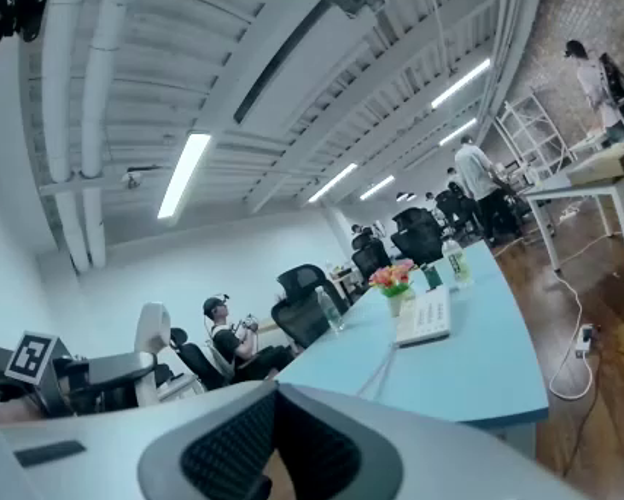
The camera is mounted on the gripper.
Operator: Is the surface at column 407, row 200 further away from the camera than the surface at column 190, row 203?
Robot: Yes
Operator: Depth to the surface at column 290, row 312, please. Give it in meters.
Robot: About 1.04 metres
Operator: Would the surface at column 333, row 366 be more than 1 metre from the camera in this shot?
Robot: No
Operator: Quick one: depth of the surface at column 293, row 260 in meters?
Robot: About 4.30 metres
Operator: From this vantage point, how far off is the surface at column 340, row 245 in meters?
Robot: About 5.25 metres
Operator: what is distance between the surface at column 306, row 212 and the surface at column 293, row 260
Give it in meters.
Robot: About 1.49 metres
